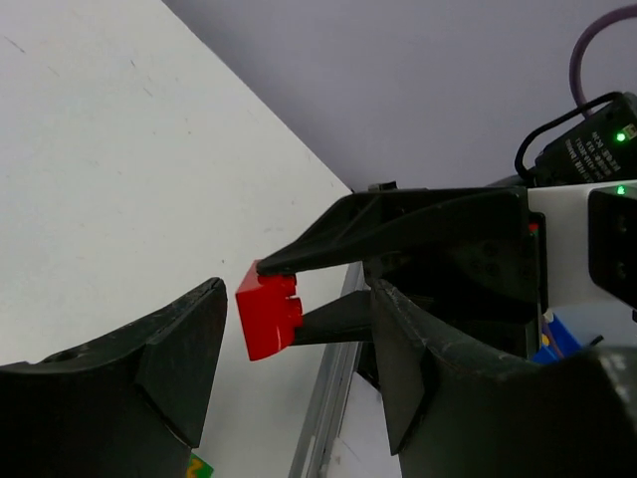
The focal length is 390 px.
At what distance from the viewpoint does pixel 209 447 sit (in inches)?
13.47

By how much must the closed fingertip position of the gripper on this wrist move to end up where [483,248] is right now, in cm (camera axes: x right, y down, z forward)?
(8.7, -1.4, 3.6)

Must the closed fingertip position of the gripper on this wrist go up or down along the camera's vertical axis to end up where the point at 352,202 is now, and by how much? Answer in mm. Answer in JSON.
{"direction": "up", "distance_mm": 40}

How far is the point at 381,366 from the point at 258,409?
0.309 meters

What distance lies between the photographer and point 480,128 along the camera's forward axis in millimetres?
654

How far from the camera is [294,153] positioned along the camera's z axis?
652 millimetres

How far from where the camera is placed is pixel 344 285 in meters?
0.583

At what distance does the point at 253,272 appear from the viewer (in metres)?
0.196

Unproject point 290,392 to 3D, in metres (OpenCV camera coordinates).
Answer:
(-0.023, 0.165, 0.429)

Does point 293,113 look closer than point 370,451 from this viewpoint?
No

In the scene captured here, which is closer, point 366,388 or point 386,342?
point 386,342

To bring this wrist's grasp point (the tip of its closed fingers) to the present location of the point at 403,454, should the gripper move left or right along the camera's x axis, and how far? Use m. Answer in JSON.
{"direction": "right", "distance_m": 0.028}

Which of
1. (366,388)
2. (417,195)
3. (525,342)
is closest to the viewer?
(525,342)

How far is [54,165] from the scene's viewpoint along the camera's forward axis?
0.362 meters

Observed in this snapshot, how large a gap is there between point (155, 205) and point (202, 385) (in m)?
0.340

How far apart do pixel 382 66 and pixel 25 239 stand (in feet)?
1.802

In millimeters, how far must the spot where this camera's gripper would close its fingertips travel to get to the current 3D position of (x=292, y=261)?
35

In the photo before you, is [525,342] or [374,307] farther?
[525,342]

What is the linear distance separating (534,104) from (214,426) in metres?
0.640

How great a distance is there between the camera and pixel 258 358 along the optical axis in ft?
0.555

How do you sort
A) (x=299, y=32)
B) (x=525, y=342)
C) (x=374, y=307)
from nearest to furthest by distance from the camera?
1. (x=374, y=307)
2. (x=525, y=342)
3. (x=299, y=32)

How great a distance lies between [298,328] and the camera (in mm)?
195

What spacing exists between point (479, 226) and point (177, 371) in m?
0.135

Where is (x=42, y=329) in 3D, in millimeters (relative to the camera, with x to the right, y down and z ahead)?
(-206, 66, 297)

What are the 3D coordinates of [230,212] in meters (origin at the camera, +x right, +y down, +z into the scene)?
(-0.101, -0.038, 0.491)

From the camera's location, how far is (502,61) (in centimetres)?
58.6
